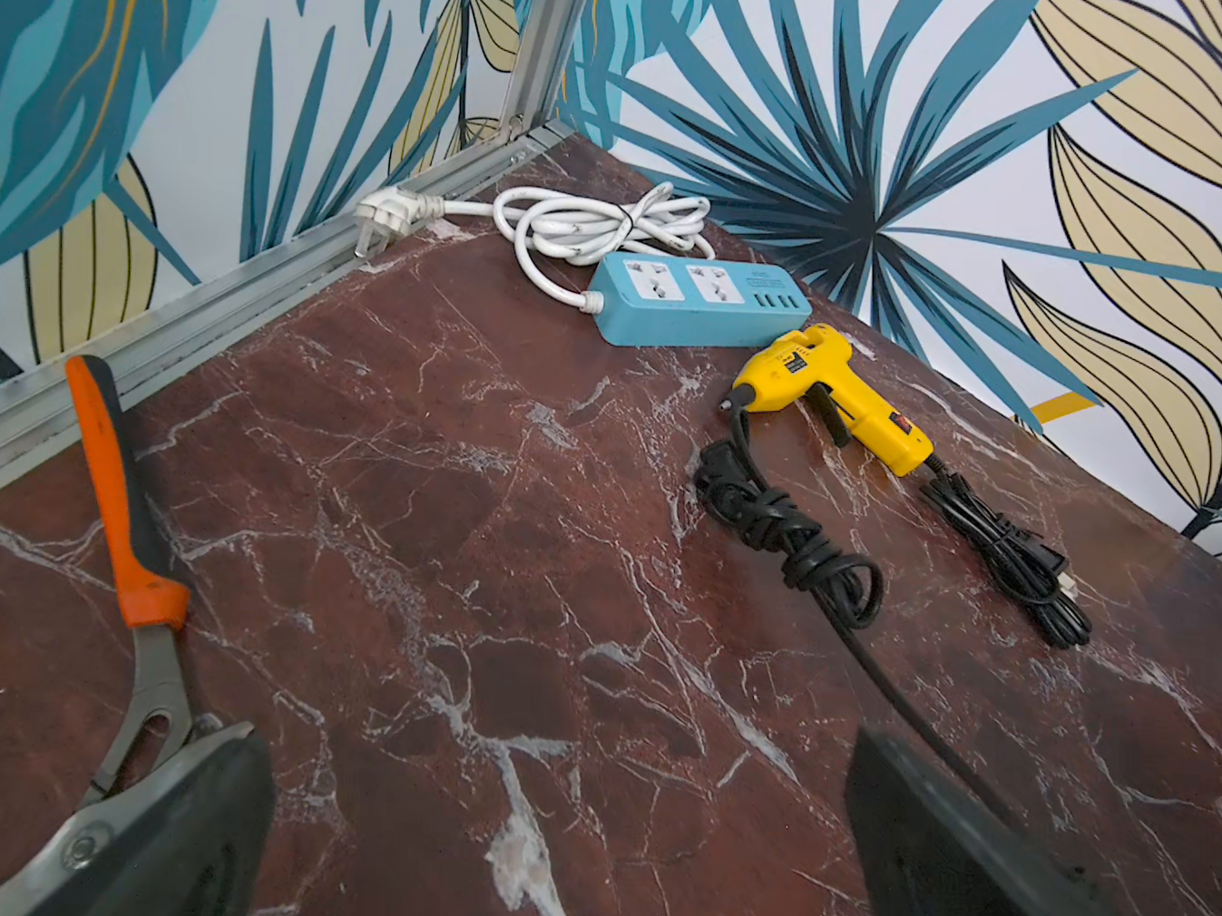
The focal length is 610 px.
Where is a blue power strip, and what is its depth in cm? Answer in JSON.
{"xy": [671, 302], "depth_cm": 38.0}
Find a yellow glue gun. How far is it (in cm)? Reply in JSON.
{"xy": [798, 366], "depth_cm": 38.9}
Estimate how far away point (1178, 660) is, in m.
0.389
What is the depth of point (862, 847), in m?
0.092
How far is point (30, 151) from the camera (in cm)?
24.6
